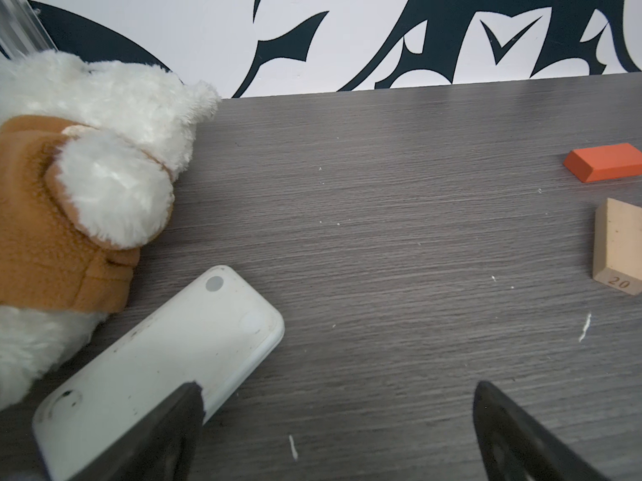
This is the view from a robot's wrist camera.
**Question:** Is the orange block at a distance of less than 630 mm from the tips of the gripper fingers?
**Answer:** yes

